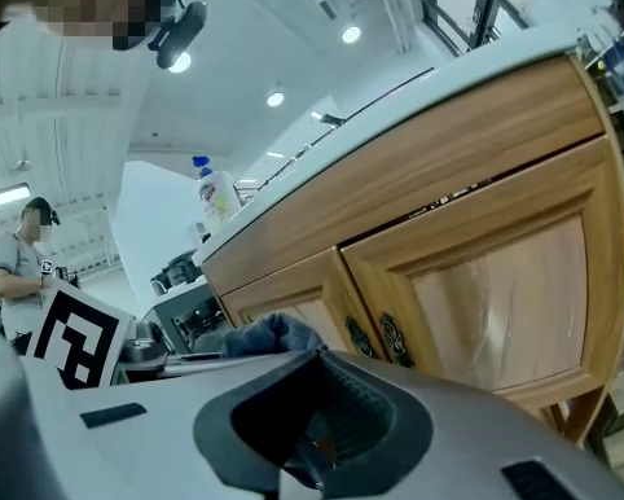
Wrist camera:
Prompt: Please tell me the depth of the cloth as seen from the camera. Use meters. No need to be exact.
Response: Approx. 0.16 meters.

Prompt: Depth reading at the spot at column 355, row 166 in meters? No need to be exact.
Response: Approx. 0.17 meters.

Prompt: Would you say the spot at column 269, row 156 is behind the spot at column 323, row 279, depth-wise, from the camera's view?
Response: Yes.

